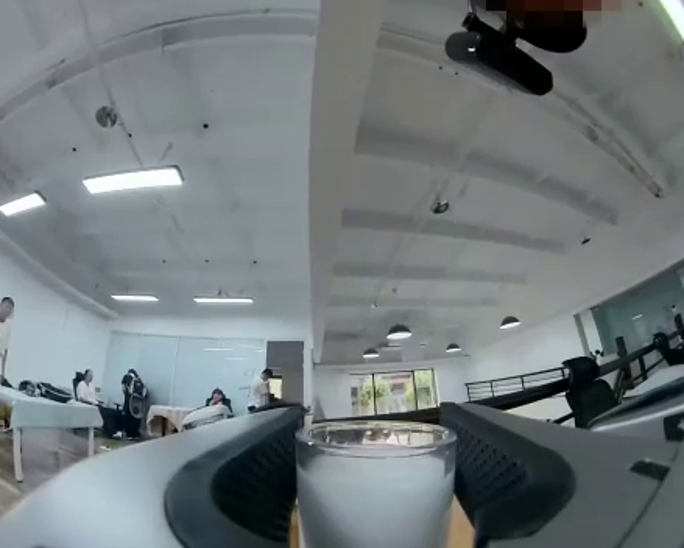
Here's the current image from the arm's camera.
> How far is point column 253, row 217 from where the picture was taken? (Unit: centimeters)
Approx. 373.9 centimeters.
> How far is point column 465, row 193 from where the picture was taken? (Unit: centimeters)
Approx. 324.7 centimeters.
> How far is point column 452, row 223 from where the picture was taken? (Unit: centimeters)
Approx. 389.7 centimeters.
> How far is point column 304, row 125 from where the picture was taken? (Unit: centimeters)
Approx. 244.2 centimeters.
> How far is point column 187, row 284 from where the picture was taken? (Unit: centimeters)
Approx. 548.3 centimeters.
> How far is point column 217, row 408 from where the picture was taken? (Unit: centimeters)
Approx. 168.2 centimeters.
